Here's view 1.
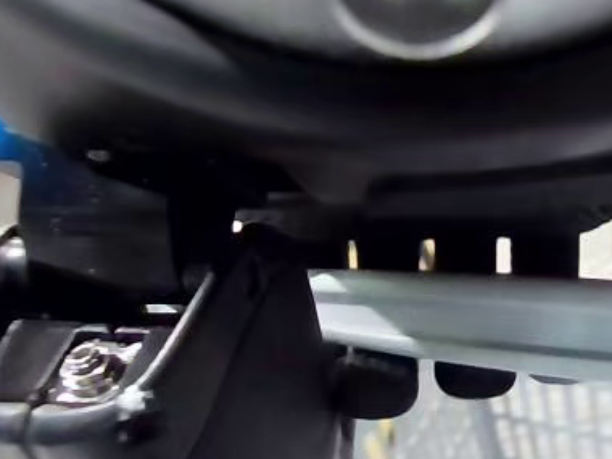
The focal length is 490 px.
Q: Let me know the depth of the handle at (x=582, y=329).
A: 7.8 centimeters
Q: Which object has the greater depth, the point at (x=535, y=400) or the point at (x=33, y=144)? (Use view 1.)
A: the point at (x=535, y=400)
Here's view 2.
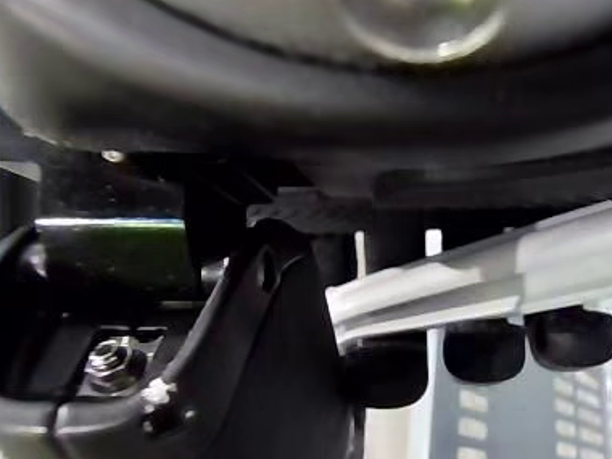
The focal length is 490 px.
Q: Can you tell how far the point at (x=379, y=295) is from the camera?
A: 9.7 centimeters
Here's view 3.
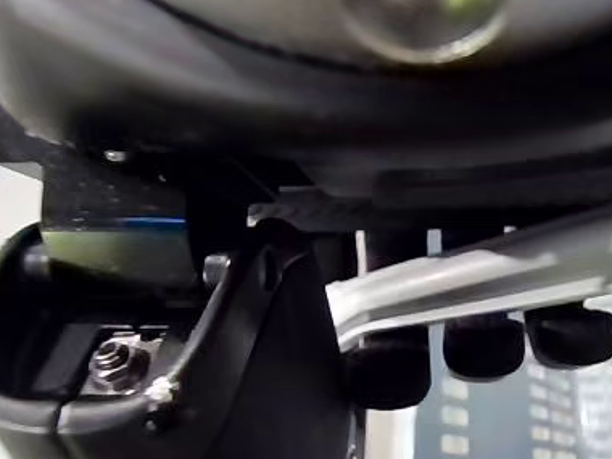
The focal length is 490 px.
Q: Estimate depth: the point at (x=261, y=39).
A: 5.0 centimeters
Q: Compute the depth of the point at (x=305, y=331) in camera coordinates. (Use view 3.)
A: 7.2 centimeters
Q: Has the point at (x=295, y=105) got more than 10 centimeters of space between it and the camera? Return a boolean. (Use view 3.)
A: false
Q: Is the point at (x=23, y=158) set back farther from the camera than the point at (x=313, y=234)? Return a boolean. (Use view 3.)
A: false
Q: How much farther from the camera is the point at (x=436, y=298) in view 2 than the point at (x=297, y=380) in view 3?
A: 2.2 centimeters
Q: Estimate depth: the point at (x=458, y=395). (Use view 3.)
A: 20.1 centimeters
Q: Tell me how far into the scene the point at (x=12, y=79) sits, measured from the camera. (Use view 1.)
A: 5.9 centimeters
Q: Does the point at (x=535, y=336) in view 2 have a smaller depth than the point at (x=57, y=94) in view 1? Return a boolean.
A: false
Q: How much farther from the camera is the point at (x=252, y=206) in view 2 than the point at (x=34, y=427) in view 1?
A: 2.8 centimeters
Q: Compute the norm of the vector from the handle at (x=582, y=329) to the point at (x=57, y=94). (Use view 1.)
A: 8.3 centimeters
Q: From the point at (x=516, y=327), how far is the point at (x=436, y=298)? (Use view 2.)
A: 3.6 centimeters
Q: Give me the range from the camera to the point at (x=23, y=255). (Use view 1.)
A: 6.9 centimeters
